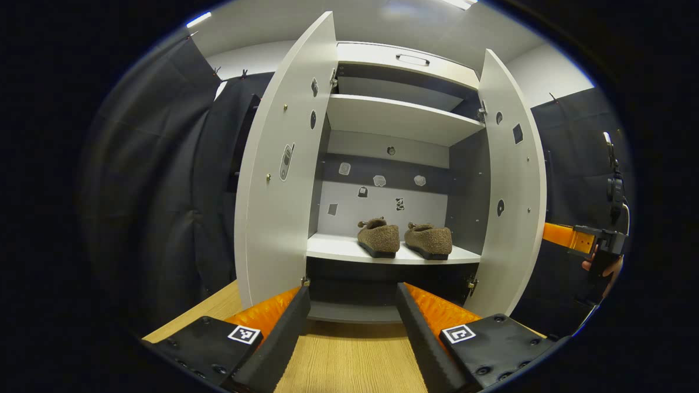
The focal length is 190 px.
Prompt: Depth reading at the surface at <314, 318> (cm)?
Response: 45.0 centimetres

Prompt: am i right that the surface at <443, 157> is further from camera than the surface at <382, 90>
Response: Yes

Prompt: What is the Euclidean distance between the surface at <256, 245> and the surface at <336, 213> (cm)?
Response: 51.6 centimetres

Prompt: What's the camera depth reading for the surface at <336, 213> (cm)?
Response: 70.0 centimetres

